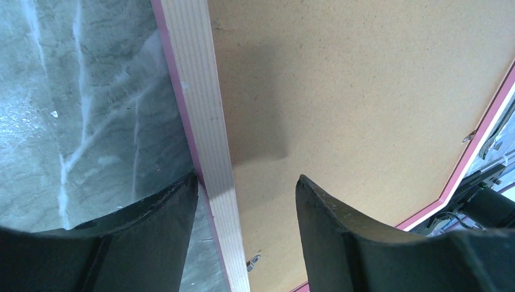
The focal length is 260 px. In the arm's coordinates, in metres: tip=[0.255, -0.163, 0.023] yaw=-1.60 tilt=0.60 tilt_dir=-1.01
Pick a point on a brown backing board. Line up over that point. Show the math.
Brown backing board: at (360, 80)
Spot straight below the gripper: (238, 169)
Gap right in the image ≈ 0.086 m
Gap up in the image ≈ 0.042 m
Image right, in the arm's axes = (cos(yaw), sin(yaw)) = (cos(-1.60), sin(-1.60)) = (-0.029, -1.000)
Image up, in the arm's axes = (-sin(yaw), cos(yaw)) = (1.000, -0.029)
Move = gap right × image right + gap up × image up = 0.086 × (-0.029, -1.000) + 0.042 × (1.000, -0.029) = (0.040, -0.087) m
Target = tip + move = (0.255, -0.163) + (0.040, -0.087) = (0.295, -0.250) m
Distance to move = √(0.040² + (-0.087)²) = 0.096 m
Lined up already (within 0.02 m)? 0.096 ≥ 0.02, so no
